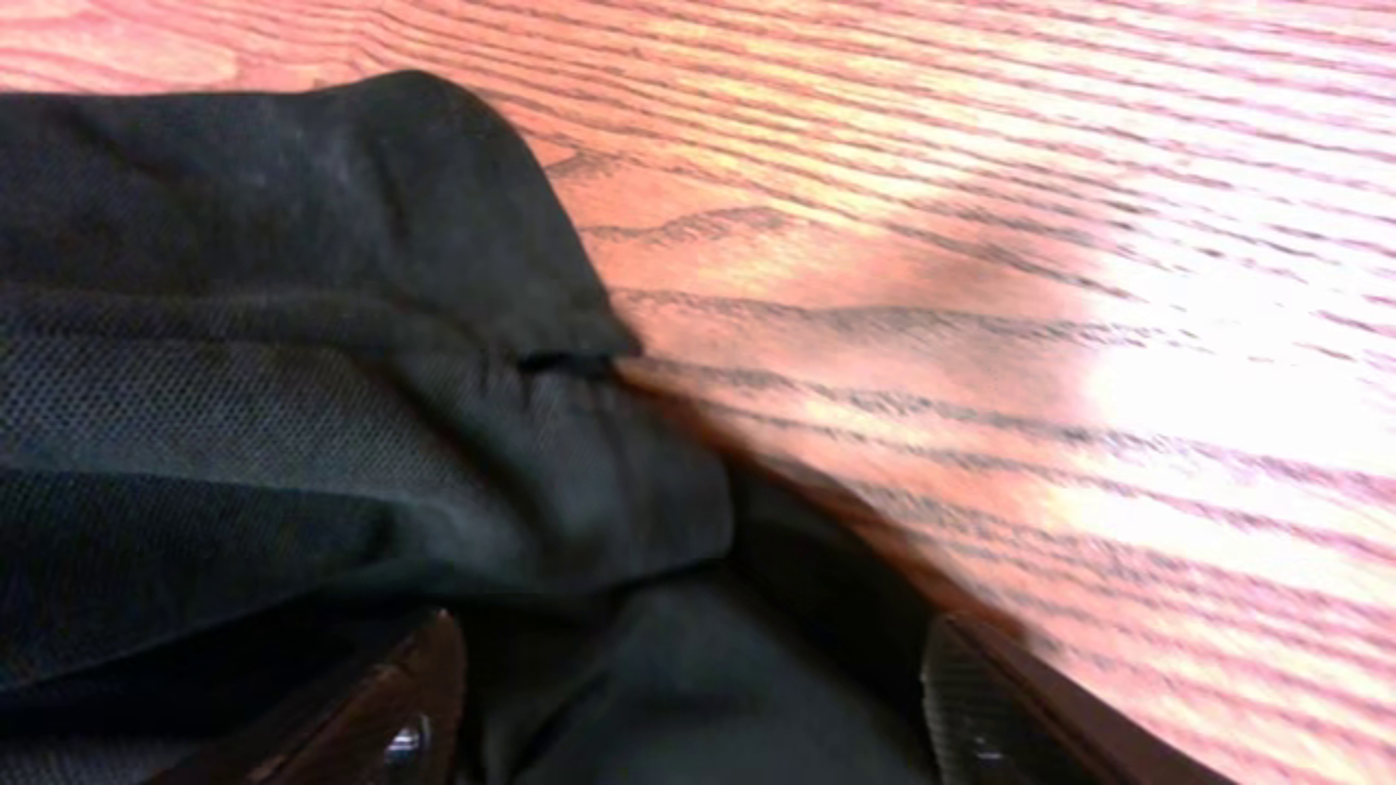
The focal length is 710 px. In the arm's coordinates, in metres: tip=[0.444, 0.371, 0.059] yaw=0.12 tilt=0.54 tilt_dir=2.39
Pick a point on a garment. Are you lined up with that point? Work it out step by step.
Garment: at (332, 443)
Where the gripper would land: (799, 543)
Offset right in the image ~ -0.090 m
Offset up in the image ~ 0.023 m
Image right, in the arm's axes = (cos(yaw), sin(yaw)) = (cos(0.12), sin(0.12)) = (0.993, 0.120)
Image up, in the arm's axes = (-sin(yaw), cos(yaw)) = (-0.120, 0.993)
Move = offset right * image right + offset up * image up = -0.090 * (0.993, 0.120) + 0.023 * (-0.120, 0.993) = (-0.092, 0.012) m
Goal = tip + move = (0.444, 0.371) + (-0.092, 0.012) = (0.352, 0.383) m
Length of the move = sqrt((-0.092)**2 + 0.012**2) = 0.093 m
Lined up (within 0.02 m)? 0.093 >= 0.02, so no
